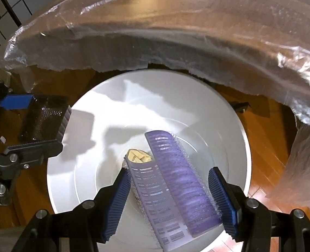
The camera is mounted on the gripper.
Between the bin at (75, 193) and the purple hair roller at (178, 188), the one more in the foreground is the purple hair roller.
Comparing point (264, 35) with point (127, 6), the nearer to the camera is point (264, 35).
Looking at the tray at (42, 117) and point (295, 95), what sits nearer the lens is point (295, 95).
The distance between the lens and point (56, 209) is 0.158m.
The z-distance from the camera to point (87, 115) is 0.268m.
Point (83, 2) appears at a camera distance of 0.154m.
Along the camera's viewing axis, point (179, 101) is 0.285m out.
